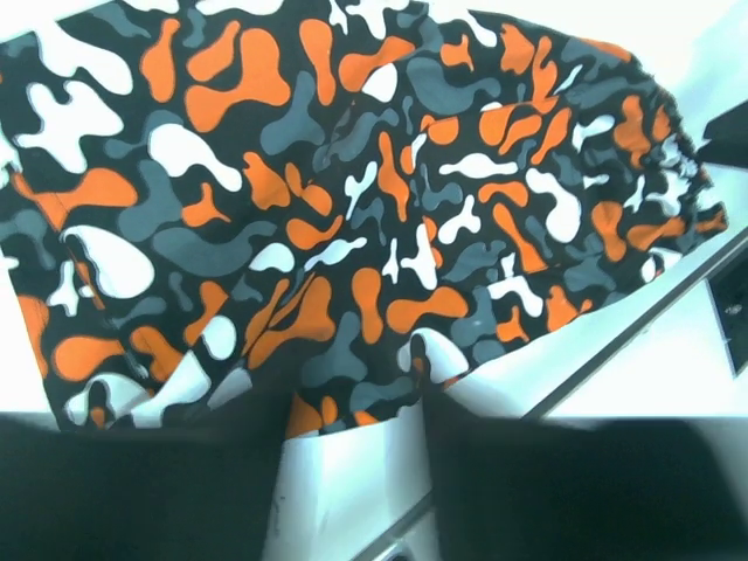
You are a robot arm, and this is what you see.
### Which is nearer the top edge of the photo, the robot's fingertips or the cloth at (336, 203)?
the cloth at (336, 203)

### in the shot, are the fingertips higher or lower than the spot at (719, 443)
higher

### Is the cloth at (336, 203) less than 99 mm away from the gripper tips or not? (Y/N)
N

